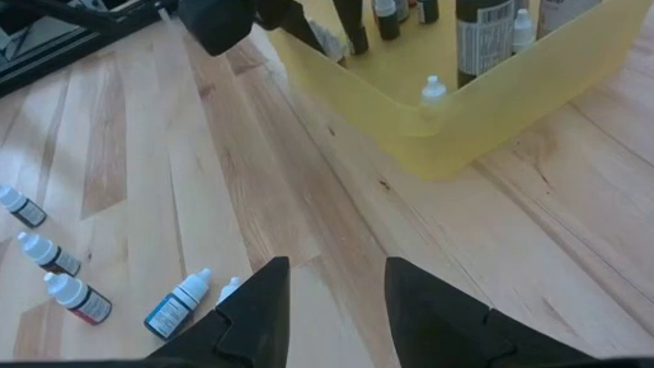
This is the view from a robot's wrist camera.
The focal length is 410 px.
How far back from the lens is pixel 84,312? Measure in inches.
9.8 inches
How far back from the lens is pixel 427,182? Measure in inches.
10.7 inches
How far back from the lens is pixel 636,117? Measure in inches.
10.3 inches
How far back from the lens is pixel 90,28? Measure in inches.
24.4 inches
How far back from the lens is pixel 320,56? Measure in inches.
11.6 inches
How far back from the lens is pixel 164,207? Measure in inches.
12.8 inches
